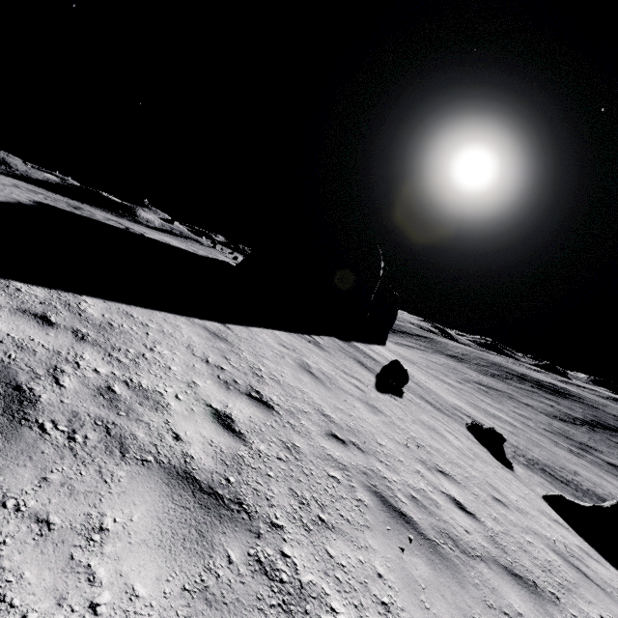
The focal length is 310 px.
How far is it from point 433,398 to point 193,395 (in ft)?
52.9

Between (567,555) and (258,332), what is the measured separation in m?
7.77

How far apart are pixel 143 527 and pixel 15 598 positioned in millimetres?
647

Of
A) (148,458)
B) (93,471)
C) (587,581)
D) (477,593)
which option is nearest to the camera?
(93,471)

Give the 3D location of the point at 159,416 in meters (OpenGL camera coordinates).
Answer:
(-1.46, -1.05, -3.03)

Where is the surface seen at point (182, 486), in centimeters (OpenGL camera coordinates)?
(-98, -138, -241)

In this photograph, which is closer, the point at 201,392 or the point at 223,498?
the point at 223,498

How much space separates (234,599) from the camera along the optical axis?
1.85 metres

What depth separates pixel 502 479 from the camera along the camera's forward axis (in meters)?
8.36

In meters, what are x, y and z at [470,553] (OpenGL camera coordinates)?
(2.01, -3.04, -3.83)

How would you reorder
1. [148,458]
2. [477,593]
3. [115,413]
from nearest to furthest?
1. [148,458]
2. [115,413]
3. [477,593]

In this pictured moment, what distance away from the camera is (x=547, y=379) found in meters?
67.0

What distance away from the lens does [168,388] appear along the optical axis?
140 inches

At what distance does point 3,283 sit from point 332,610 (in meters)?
4.72

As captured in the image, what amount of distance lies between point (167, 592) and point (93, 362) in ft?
7.72

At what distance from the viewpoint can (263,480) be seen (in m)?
3.01

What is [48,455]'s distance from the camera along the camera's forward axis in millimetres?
2035

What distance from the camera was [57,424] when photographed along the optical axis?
2.29m

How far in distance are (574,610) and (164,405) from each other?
5.65 meters

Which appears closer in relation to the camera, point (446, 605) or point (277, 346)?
point (446, 605)

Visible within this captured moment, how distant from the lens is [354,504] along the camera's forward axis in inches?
137

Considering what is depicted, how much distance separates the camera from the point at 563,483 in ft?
48.2

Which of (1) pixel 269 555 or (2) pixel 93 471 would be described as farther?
(1) pixel 269 555
